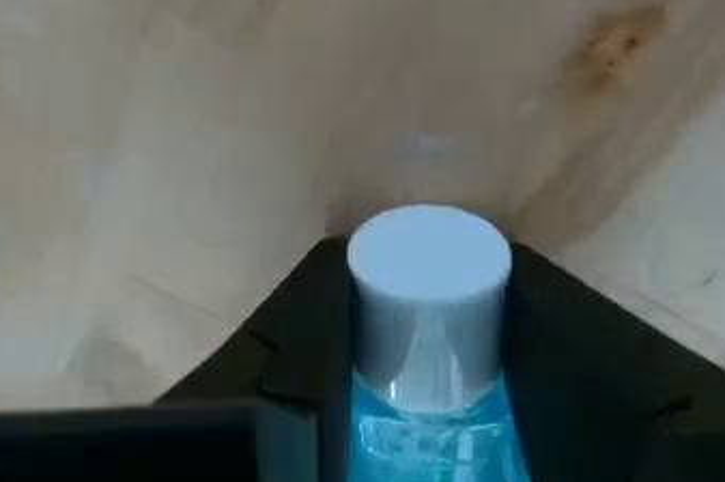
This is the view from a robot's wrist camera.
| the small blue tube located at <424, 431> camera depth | 0.096 m |
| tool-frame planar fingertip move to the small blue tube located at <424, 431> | 0.002 m left; 0.014 m down |
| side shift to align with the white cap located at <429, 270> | 0.002 m left |
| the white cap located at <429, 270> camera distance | 0.089 m |
